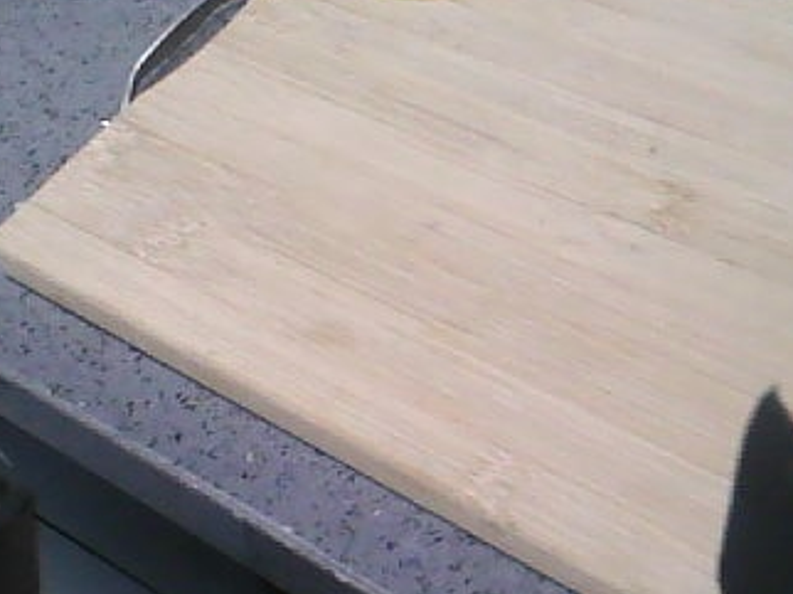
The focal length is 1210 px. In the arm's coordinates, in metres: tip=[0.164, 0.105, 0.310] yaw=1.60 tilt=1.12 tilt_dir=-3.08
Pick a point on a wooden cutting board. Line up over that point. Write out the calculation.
Wooden cutting board: pixel (506, 237)
Where the gripper would land: below the picture
Offset right in the picture ≈ 0.030 m
Offset up in the picture ≈ 0.198 m
Picture right, in the arm's axes = (cos(yaw), sin(yaw)) = (cos(1.60), sin(1.60)) = (-0.029, 1.000)
Picture up, in the arm's axes = (-sin(yaw), cos(yaw)) = (-1.000, -0.029)
Move = offset right × picture right + offset up × picture up = 0.030 × (-0.029, 1.000) + 0.198 × (-1.000, -0.029) = (-0.199, 0.024) m
New position = tip + move = (0.164, 0.105) + (-0.199, 0.024) = (-0.035, 0.129) m
Length of the move = √((-0.199)² + 0.024²) = 0.200 m
Lined up already (within 0.02 m)? 0.200 ≥ 0.02, so no
